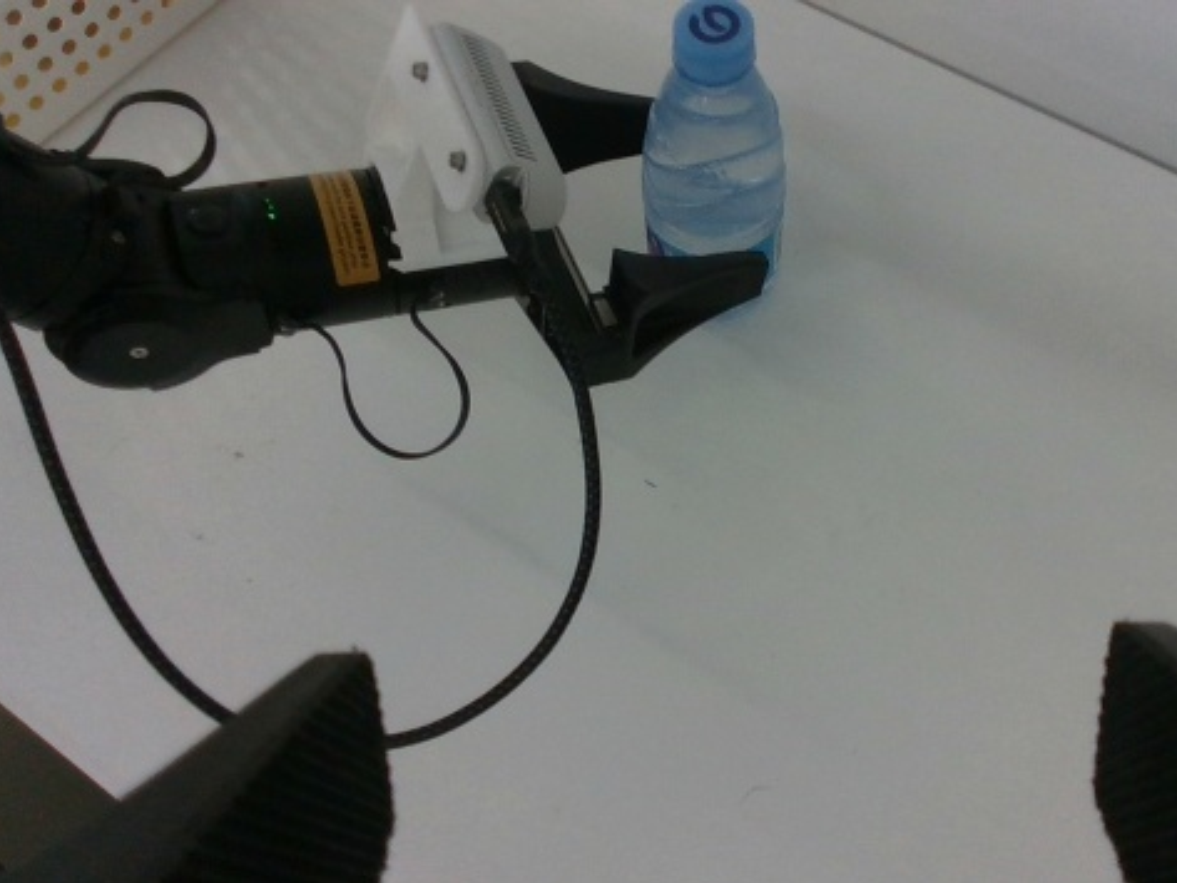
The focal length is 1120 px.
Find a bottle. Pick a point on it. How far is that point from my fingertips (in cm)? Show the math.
Where the fingertips would meet: pixel (750, 756), depth ≈ 11.9 cm
Bottle: pixel (715, 150), depth ≈ 47.1 cm
Forward = object depth - fingertip depth = 47.1 - 11.9 = 35.2 cm
Right of the fingertips ≈ 0.7 cm
Down from the fingertips ≈ -15.9 cm
Distance = sqrt(forward^2 + right^2 + down^2) = sqrt(35.2^2 + 0.7^2 + (-15.9)^2) = 38.6 cm
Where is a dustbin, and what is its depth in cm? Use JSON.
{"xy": [78, 50], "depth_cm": 61.2}
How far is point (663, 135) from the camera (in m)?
0.470
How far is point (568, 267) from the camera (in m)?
0.419
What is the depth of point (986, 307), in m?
0.571
